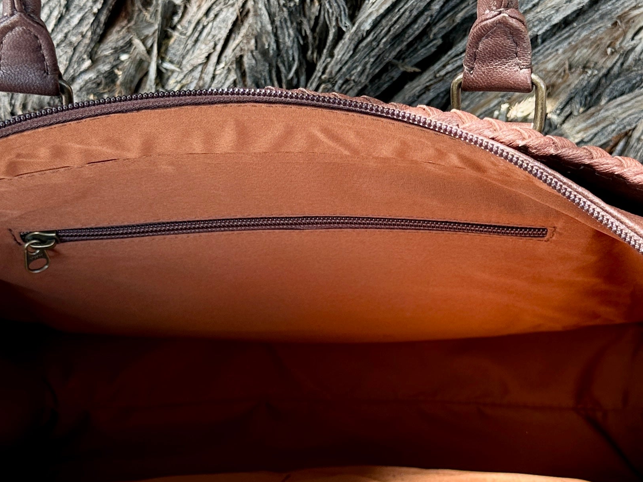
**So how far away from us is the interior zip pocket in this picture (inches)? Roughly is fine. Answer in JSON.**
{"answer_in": 14}

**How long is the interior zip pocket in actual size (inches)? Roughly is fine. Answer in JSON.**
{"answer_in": 7}

